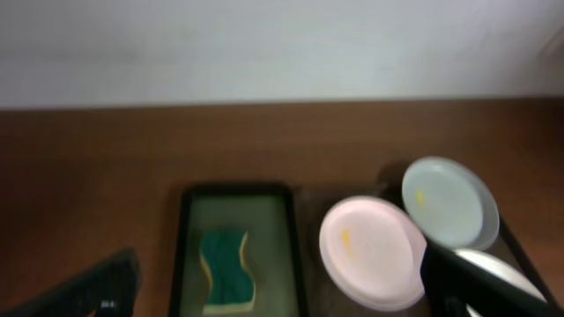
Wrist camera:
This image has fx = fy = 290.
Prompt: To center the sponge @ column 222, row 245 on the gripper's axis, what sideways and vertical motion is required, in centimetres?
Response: left by 9.2 cm, then down by 23.8 cm

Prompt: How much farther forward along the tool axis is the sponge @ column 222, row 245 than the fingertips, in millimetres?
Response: 264 mm

